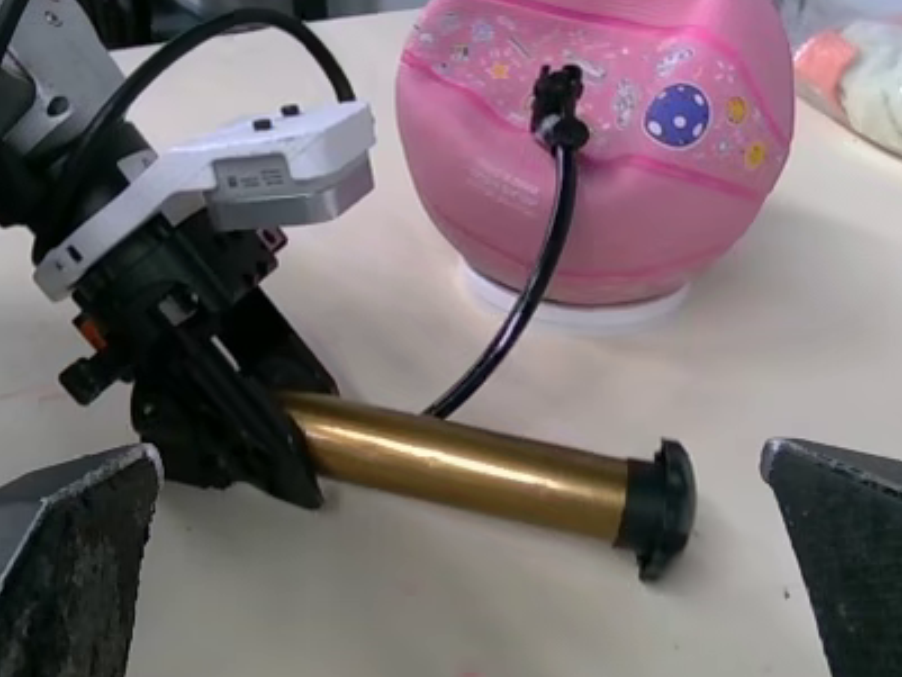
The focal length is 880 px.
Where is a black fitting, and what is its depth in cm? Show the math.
Location: (660, 509)
Opposite edges: (645, 581), (669, 441)
Size in the image = sqrt((669 - 645)^2 + (581 - 441)^2) = 142 px
Real size: about 4.7 cm
Distance = focal length * real size / size in the image = 880 * 4.7 / 142 = 29.1 cm
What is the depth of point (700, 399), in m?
0.367
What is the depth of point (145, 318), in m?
0.267
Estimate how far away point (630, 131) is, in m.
0.339
